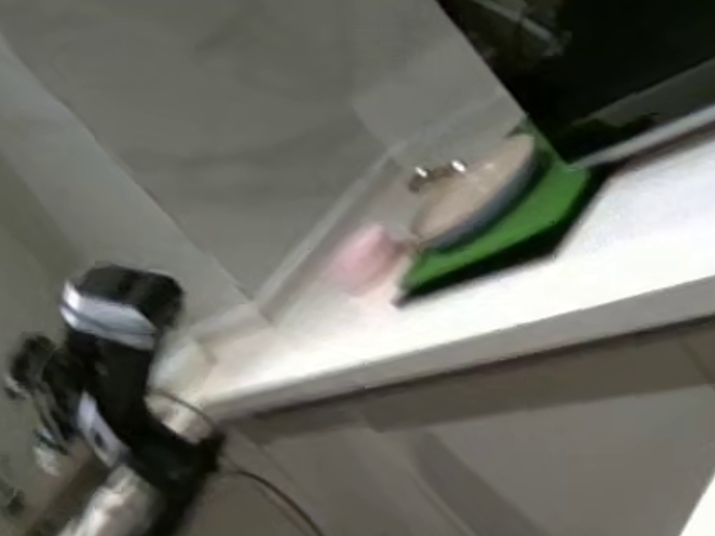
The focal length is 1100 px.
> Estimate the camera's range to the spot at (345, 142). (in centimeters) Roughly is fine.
198 centimeters
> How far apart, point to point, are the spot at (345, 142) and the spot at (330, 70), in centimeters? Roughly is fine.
13 centimeters
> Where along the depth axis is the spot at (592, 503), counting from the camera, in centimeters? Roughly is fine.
131 centimeters
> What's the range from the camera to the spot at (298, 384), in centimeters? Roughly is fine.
152 centimeters
